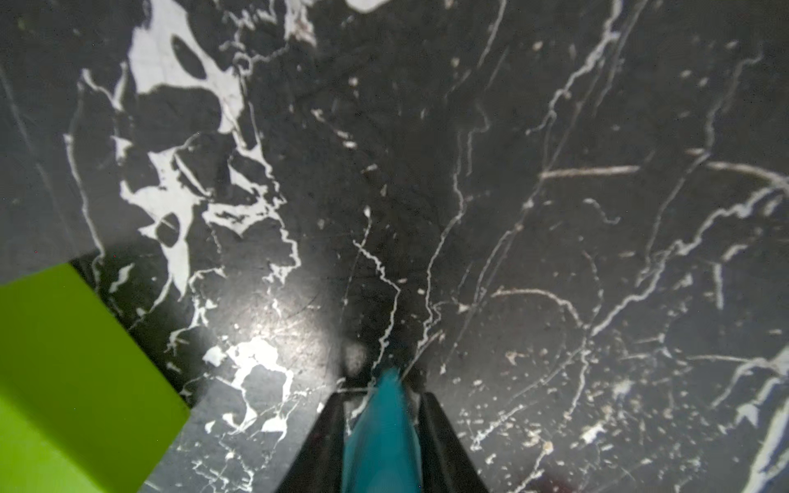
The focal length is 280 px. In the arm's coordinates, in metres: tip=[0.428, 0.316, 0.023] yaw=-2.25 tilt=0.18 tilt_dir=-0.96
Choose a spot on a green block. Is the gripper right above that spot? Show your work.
Green block: at (94, 415)
Spot straight below the gripper: (386, 391)
Error right in the image ≈ -0.079 m
Error up in the image ≈ 0.015 m, after correcting for the viewing angle (in raw pixels, the point is below the landing spot)
Image right, in the arm's axes = (cos(yaw), sin(yaw)) = (cos(-2.25), sin(-2.25)) = (-0.628, -0.778)
Image up, in the arm's axes = (-sin(yaw), cos(yaw)) = (0.778, -0.628)
Move = error right × image right + error up × image up = -0.079 × (-0.628, -0.778) + 0.015 × (0.778, -0.628) = (0.061, 0.052) m
Goal = tip + move = (0.428, 0.316) + (0.061, 0.052) = (0.489, 0.368) m
Distance to move = √(0.061² + 0.052²) = 0.080 m
Lined up (within 0.02 m)? 0.080 ≥ 0.02, so no
